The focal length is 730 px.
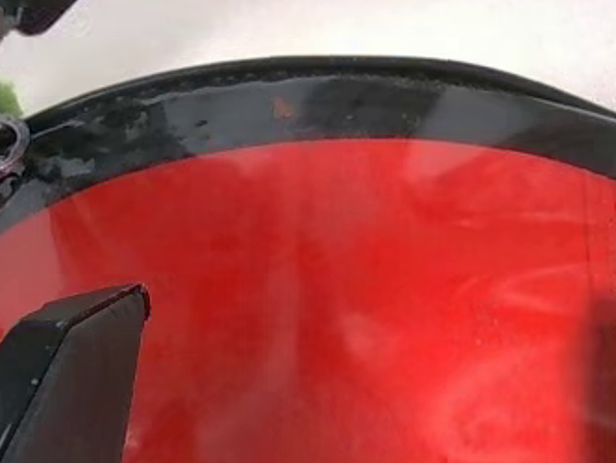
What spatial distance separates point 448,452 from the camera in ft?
0.33

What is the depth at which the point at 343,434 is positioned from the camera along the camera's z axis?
0.342 feet

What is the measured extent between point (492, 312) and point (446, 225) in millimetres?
19

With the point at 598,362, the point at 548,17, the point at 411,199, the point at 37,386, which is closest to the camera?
the point at 37,386

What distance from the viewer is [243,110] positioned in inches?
5.89

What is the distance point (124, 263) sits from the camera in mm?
132

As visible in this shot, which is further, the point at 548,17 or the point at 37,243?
the point at 548,17

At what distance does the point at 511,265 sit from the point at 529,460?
0.03 meters

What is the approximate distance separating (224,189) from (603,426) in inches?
3.04

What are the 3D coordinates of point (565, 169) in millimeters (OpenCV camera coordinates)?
(44, -11, 125)

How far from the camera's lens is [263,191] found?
0.14 metres

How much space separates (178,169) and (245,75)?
27 millimetres

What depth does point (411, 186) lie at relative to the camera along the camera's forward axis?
0.13m

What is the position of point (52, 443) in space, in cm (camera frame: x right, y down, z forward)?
(-2.4, 2.0, 6.8)

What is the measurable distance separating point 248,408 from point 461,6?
0.15 m

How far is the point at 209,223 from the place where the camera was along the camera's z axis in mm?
134

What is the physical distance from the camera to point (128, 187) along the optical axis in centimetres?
14.3

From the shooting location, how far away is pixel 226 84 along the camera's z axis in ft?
0.51

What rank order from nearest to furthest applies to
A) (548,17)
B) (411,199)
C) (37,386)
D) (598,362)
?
(37,386) < (598,362) < (411,199) < (548,17)

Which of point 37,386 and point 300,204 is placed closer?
point 37,386

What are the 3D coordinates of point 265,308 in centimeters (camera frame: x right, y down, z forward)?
(-0.7, 1.3, 12.0)

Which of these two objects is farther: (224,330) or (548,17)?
(548,17)

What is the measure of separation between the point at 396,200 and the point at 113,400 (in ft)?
0.20
